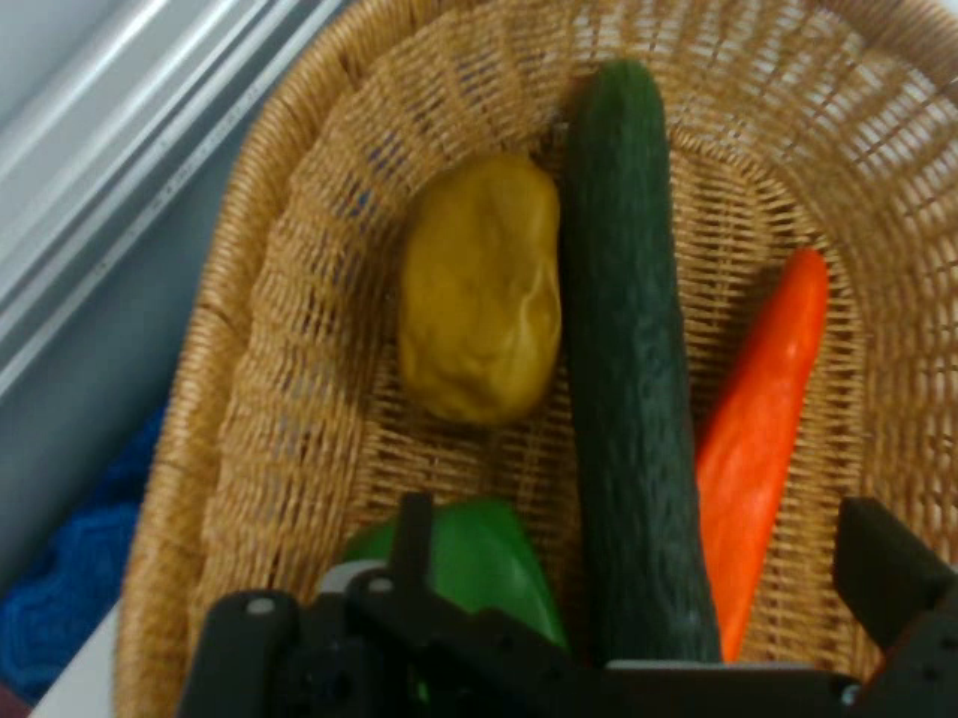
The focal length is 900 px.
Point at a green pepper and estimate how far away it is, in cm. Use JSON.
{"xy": [479, 561], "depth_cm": 24.7}
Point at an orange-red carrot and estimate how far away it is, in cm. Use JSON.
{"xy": [765, 433], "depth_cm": 29.1}
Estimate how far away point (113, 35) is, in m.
0.439
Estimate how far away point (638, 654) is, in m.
0.231
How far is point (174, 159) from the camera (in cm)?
47.4
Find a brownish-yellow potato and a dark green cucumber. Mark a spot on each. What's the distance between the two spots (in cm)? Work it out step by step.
Brownish-yellow potato: at (475, 293), depth: about 28.2 cm
Dark green cucumber: at (627, 376), depth: about 26.4 cm
Offset in the image plane: about 5.1 cm
Depth offset = 28.2 - 26.4 = 1.8 cm
Distance = sqrt(offset in the image plane^2 + depth offset^2) = sqrt(5.1^2 + 1.8^2) = 5.4 cm
